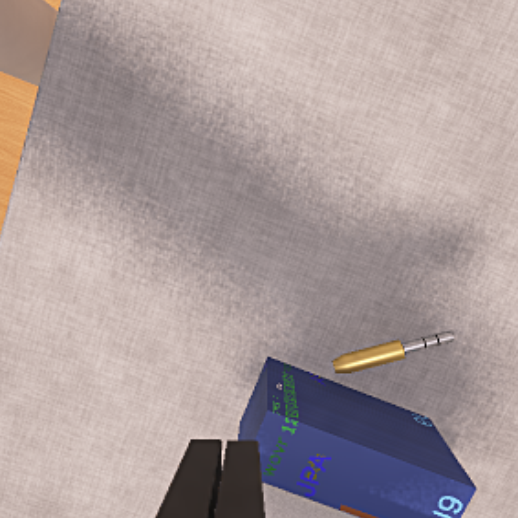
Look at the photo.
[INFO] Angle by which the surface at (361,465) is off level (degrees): 0 degrees
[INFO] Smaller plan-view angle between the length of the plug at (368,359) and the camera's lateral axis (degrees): 16 degrees
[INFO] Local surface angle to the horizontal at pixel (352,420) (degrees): 90 degrees
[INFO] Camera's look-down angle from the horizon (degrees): 81 degrees
